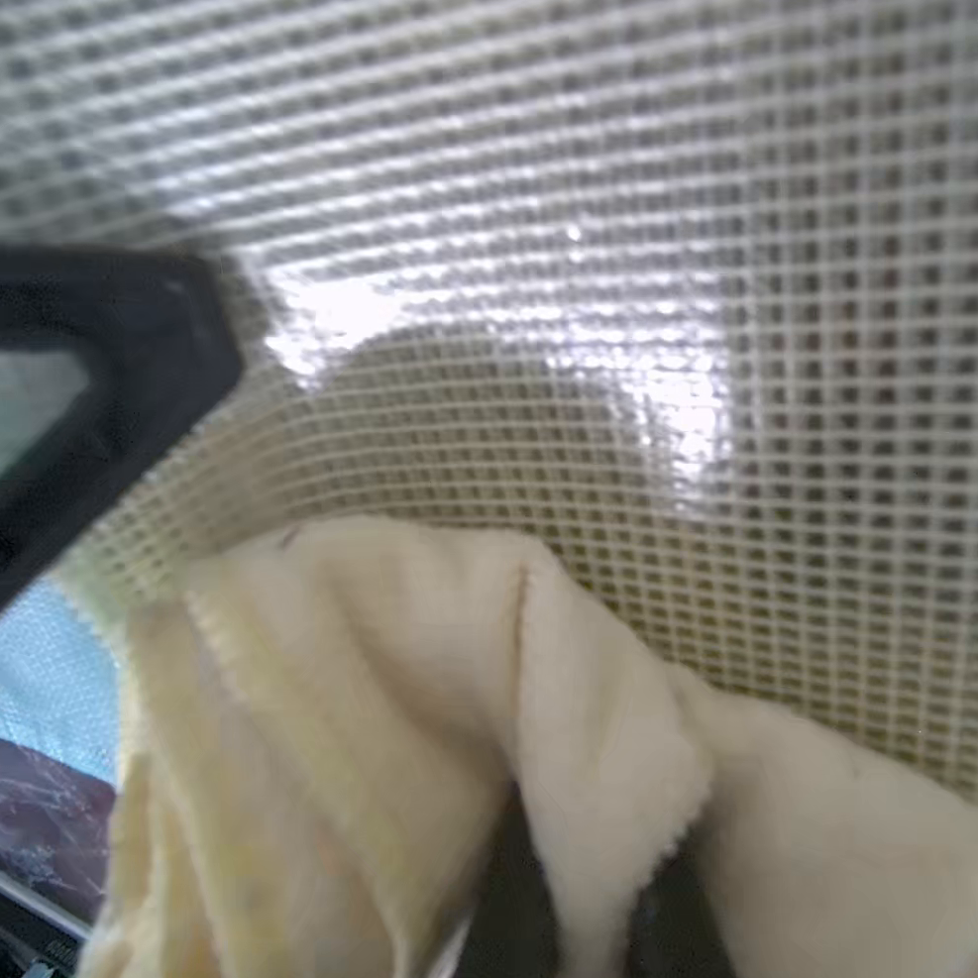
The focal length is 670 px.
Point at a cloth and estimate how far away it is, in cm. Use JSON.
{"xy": [373, 669], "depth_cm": 8.4}
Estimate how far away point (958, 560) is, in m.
0.072
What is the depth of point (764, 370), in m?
0.068
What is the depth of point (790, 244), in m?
0.062
